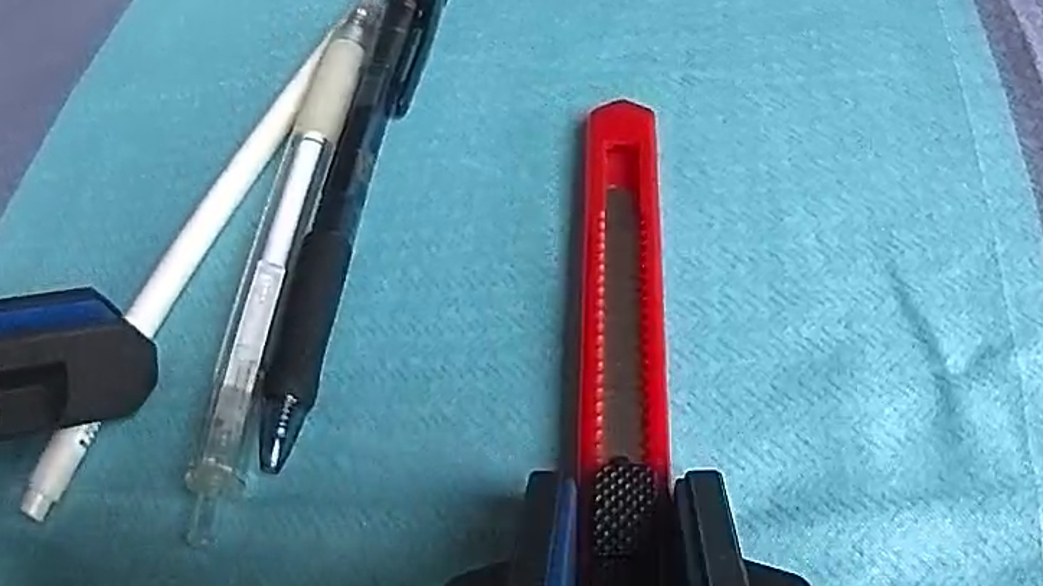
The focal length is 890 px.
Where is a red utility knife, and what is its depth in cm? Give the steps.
Location: (624, 321)
Edge pixels: (578, 426), (667, 426)
Size in pixels = 667 − 578 = 89 px
Actual size ≈ 1.4 cm
Depth = focal length × actual size ÷ size in pixels = 890 × 1.4 ÷ 89 = 14.0 cm
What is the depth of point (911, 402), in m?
0.13
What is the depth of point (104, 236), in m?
0.19
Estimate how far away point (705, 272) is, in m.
0.15
